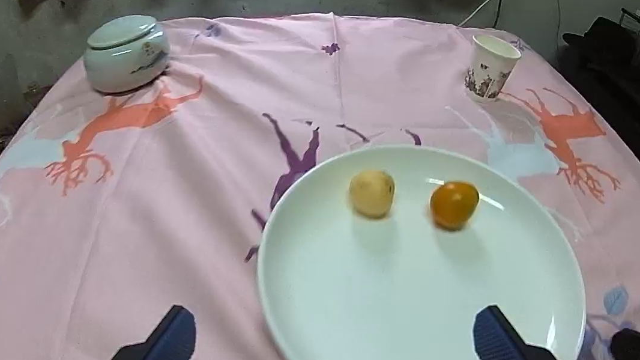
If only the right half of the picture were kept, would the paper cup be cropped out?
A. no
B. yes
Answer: A.
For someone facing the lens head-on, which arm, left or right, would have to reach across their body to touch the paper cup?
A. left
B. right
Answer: B.
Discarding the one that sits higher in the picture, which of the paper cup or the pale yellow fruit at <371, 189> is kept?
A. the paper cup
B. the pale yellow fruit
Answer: B.
